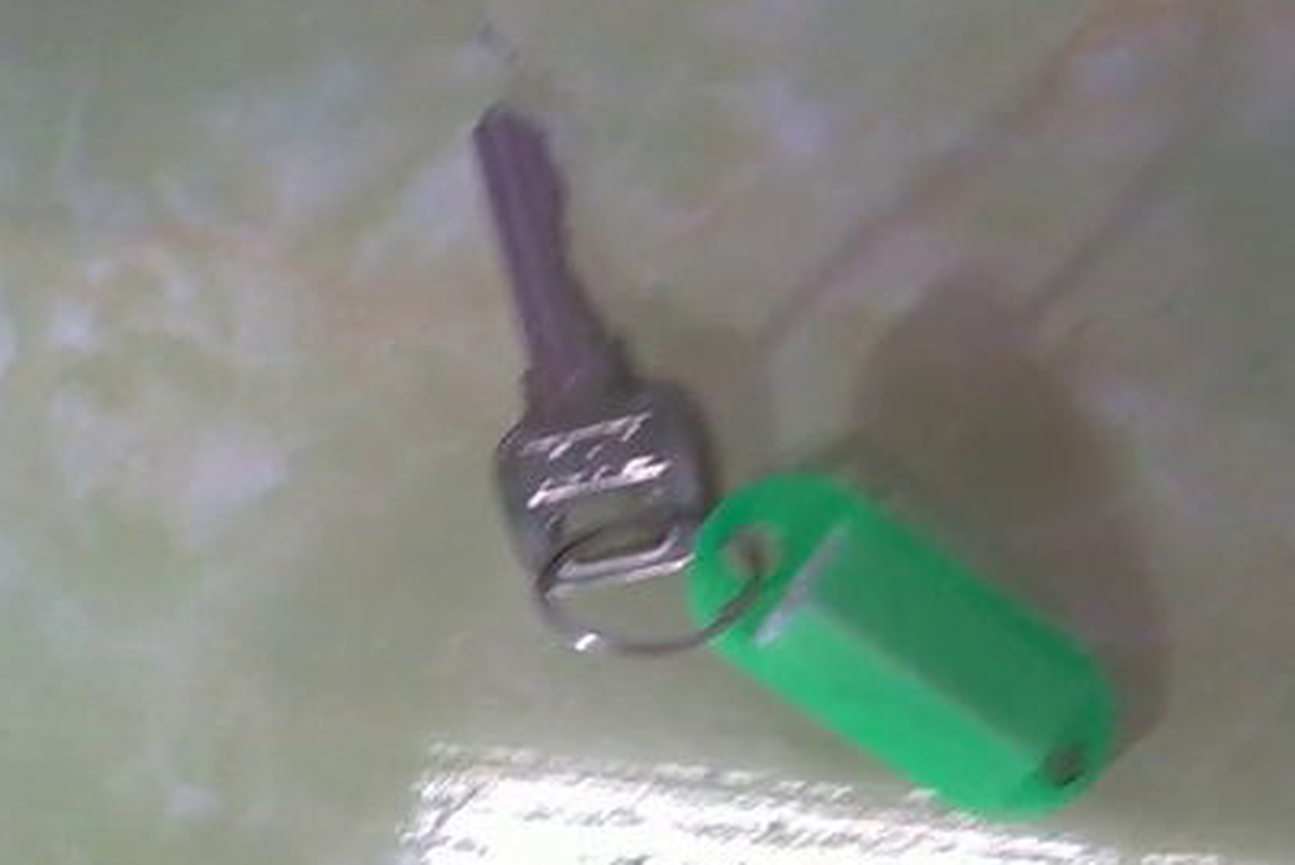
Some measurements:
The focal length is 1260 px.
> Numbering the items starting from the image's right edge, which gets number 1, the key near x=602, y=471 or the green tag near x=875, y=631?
the green tag
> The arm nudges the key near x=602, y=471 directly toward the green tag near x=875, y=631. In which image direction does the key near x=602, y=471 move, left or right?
right
